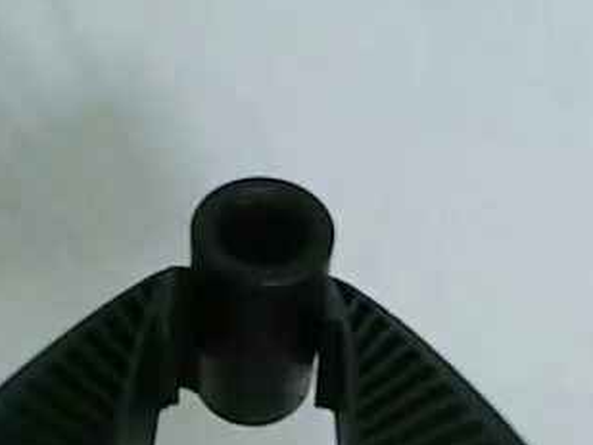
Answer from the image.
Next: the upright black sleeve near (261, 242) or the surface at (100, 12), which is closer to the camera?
The upright black sleeve near (261, 242).
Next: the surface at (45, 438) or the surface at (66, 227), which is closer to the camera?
The surface at (45, 438).
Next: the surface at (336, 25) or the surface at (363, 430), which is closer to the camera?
The surface at (363, 430).
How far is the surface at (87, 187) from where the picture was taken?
About 16.2cm.
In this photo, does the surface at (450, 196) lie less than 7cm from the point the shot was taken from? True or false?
False.
